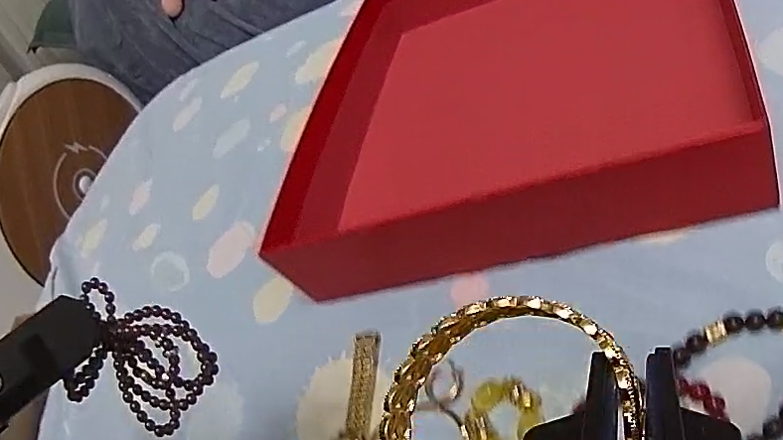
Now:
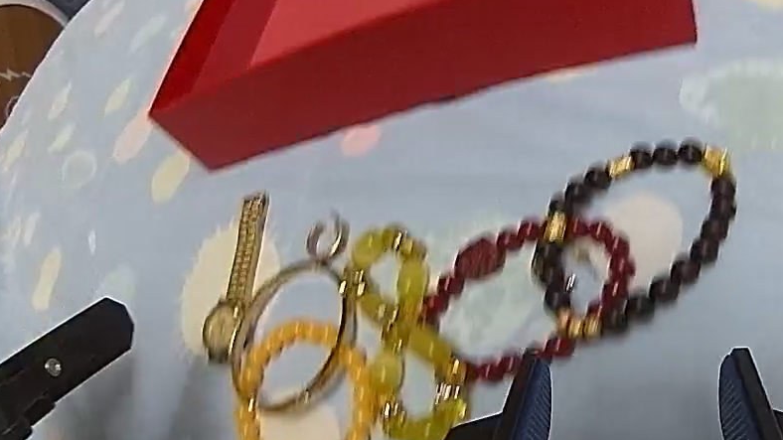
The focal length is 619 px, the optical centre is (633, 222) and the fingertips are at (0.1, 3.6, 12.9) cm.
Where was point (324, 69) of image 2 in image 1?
[435, 230]
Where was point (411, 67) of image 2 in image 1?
[514, 230]
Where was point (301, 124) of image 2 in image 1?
[408, 270]
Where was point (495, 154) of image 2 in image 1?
[600, 315]
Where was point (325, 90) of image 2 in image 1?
[431, 245]
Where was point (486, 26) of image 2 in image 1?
[590, 201]
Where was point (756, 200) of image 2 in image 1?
out of view
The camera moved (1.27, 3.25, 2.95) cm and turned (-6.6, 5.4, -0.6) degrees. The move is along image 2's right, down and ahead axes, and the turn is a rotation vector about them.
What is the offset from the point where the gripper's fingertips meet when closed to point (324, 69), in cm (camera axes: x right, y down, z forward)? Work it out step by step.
In image 1: (435, 230)
Lens distortion: too large to triangulate
Depth: about 20.8 cm
Right of the camera: about -11.7 cm
Down from the camera: about -5.8 cm
Offset = (right, down, depth) - fingertips = (-11.7, -5.8, 20.8) - (0.1, 3.6, 12.9) = (-11.8, -9.4, 7.9) cm
Between the fingers? no
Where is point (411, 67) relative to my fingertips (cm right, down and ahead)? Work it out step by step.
In image 1: (514, 230)
Lens distortion: too large to triangulate
Depth: about 21.5 cm
Right of the camera: about -8.3 cm
Down from the camera: about -5.8 cm
Offset = (right, down, depth) - fingertips = (-8.3, -5.8, 21.5) - (0.1, 3.6, 12.9) = (-8.4, -9.4, 8.6) cm
Between the fingers? no
